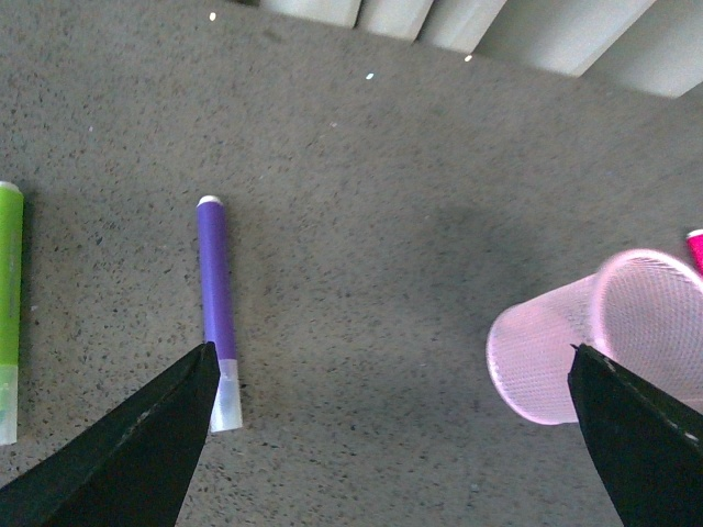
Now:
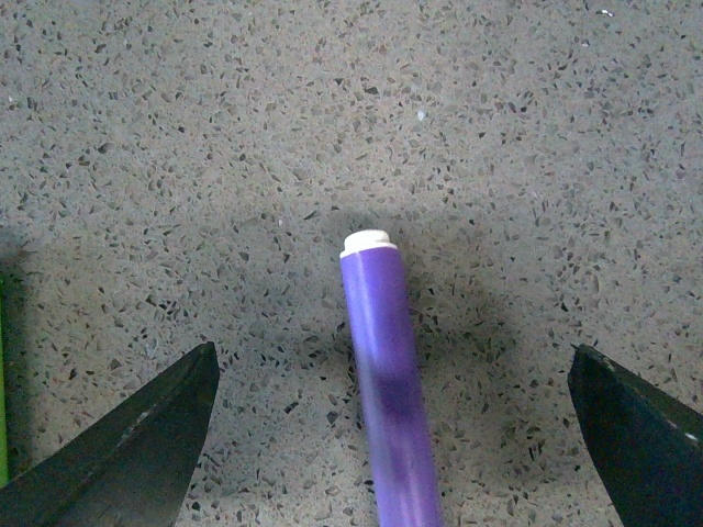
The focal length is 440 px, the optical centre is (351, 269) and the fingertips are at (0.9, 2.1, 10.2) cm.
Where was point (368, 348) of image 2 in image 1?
[207, 248]
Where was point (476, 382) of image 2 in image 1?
[255, 268]
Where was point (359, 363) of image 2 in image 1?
[201, 250]
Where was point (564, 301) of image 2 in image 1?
[299, 238]
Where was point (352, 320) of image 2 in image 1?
[200, 236]
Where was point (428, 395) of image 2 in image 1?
[233, 271]
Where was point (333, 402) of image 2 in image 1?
[187, 270]
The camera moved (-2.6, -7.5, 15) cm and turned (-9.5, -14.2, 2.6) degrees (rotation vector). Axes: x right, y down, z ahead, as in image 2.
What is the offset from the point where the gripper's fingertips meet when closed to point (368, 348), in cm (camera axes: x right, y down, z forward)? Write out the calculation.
Same point in image 1: (207, 248)
Lens distortion: small
Corrected for the turn = (207, 248) rotated by (9.5, 14.2, -2.6) degrees = (317, 180)
Shift in y = 180 - 348 = -168 px
Pixels from centre = 180 - 269 = -89 px
Depth = (focal length × move down - pixels from centre × move ahead) / shift = (440 × (-7.5) - (-89) × 15) / (-168) = (-3300 - (-1335)) / (-168) = -1965 / (-168) = 11.7 cm
Right of the camera = (x - centre x) × depth / focal length = (368 - 351) × 11.7 / 440 = 0.5 cm
Down from the camera = (y - centre y) × depth / focal length = (348 - 269) × 11.7 / 440 = 2.1 cm
Offset = (right, down, depth) - fingertips = (0.5, 2.1, 11.7) - (0.9, 2.1, 10.2) = (-0.4, 0.0, 1.5) cm
Is that point where the fingertips would close? maybe
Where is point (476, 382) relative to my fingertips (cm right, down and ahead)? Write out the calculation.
Same point in image 1: (255, 268)
Lens distortion: small
Corrected for the turn = (255, 268) rotated by (9.5, 14.2, -2.6) degrees = (364, 197)
Shift in y = 197 - 382 = -185 px
Pixels from centre = 197 - 269 = -72 px
Depth = (focal length × move down - pixels from centre × move ahead) / shift = (440 × (-7.5) - (-72) × 15) / (-185) = (-3300 - (-1080)) / (-185) = -2220 / (-185) = 12.0 cm
Right of the camera = (x - centre x) × depth / focal length = (476 - 351) × 12.0 / 440 = 3.4 cm
Down from the camera = (y - centre y) × depth / focal length = (382 - 269) × 12.0 / 440 = 3.1 cm
Offset = (right, down, depth) - fingertips = (3.4, 3.1, 12.0) - (0.9, 2.1, 10.2) = (2.5, 1.0, 1.8) cm
Is that point where the fingertips would close? maybe
